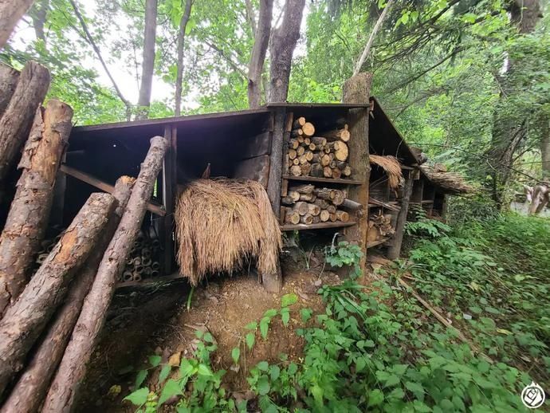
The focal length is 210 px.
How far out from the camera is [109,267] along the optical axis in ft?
4.93

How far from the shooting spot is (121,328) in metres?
2.11

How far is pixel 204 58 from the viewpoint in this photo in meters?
9.05

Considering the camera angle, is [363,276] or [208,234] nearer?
[208,234]

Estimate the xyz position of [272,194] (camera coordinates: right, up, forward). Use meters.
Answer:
(-0.04, 0.15, 2.68)

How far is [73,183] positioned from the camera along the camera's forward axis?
2557mm

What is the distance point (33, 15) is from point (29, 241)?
6996mm

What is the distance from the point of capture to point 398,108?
6.98 metres

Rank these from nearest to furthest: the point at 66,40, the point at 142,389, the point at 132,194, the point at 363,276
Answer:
the point at 142,389, the point at 132,194, the point at 363,276, the point at 66,40

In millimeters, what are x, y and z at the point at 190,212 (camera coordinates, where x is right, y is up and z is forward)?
(-960, -68, 2328)

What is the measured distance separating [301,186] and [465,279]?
3.46m

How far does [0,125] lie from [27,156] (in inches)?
16.1

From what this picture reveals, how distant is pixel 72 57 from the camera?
15.6ft

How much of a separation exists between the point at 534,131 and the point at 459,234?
3.16 m

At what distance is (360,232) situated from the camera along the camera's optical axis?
3270 millimetres

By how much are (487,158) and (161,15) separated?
40.6 ft

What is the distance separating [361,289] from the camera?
3121 millimetres

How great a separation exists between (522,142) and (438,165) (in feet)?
7.55

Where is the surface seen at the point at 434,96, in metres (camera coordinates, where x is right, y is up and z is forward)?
(5.17, 3.59, 6.69)

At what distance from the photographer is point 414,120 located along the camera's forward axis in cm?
755

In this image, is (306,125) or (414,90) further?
(414,90)

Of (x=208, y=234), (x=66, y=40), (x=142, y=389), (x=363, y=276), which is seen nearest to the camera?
(x=142, y=389)

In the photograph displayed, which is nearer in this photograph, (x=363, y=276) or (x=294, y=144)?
(x=294, y=144)
